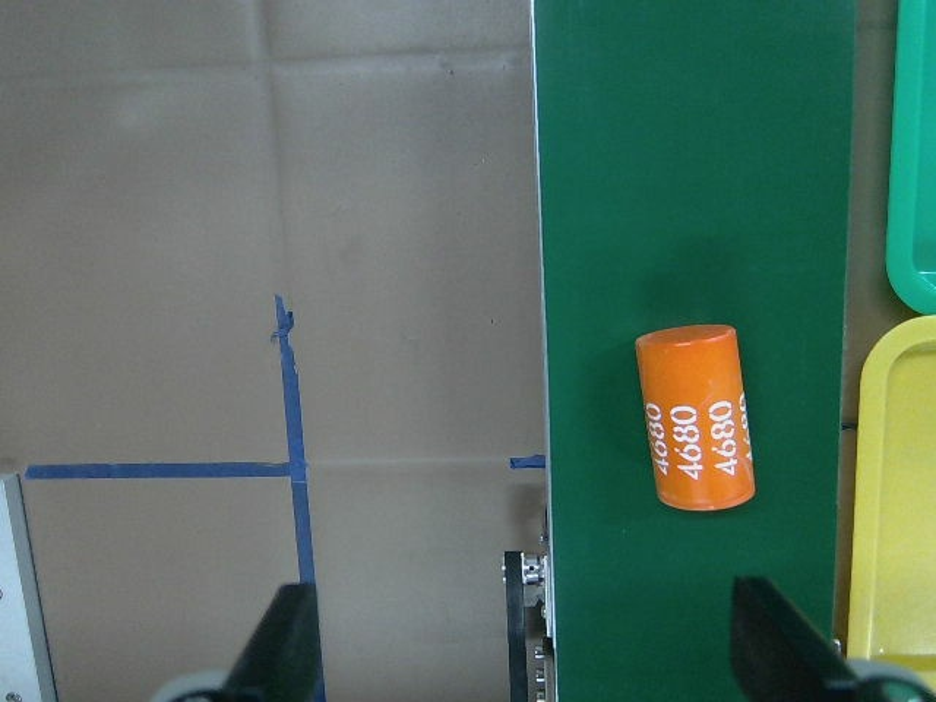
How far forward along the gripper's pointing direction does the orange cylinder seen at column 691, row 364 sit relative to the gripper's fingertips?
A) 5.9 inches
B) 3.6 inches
A)
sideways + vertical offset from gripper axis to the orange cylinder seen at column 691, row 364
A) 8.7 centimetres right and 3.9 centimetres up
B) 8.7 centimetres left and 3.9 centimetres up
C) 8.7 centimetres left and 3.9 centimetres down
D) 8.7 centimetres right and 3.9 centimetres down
A)
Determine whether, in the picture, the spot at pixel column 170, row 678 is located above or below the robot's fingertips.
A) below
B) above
A)
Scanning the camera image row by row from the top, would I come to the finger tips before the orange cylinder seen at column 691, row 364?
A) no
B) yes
A)
